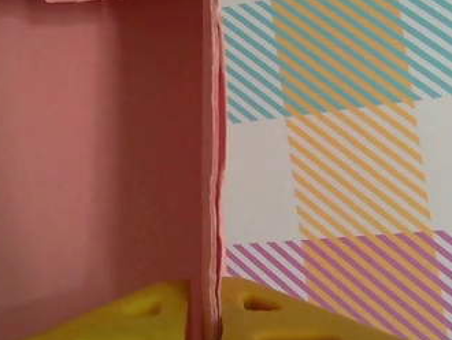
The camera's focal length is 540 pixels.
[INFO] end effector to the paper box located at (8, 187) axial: 30 mm.
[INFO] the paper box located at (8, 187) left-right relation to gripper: Left.
